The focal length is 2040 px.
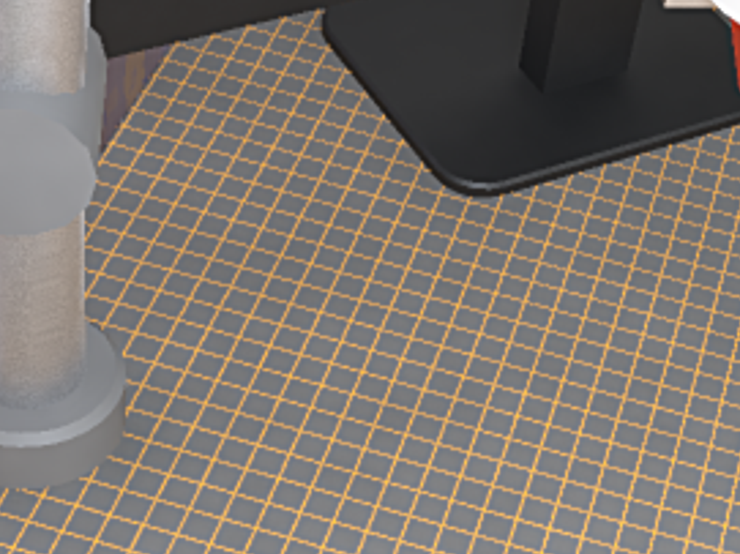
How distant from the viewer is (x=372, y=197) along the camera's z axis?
103.0cm

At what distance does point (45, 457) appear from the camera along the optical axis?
0.859 metres

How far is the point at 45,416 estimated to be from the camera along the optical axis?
86.0cm

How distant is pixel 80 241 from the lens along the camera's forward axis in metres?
0.822

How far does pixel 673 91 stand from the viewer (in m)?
1.100
